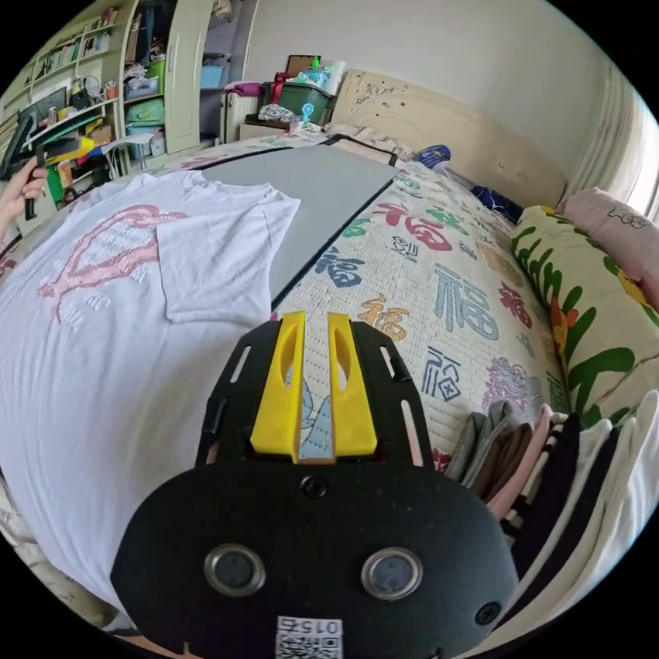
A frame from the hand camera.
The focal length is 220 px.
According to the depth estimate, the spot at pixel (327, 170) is 29.6 inches from the camera.
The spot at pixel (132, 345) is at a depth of 8.4 inches.
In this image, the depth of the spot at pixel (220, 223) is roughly 15.0 inches.
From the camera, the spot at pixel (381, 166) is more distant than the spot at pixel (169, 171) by 18.9 inches.
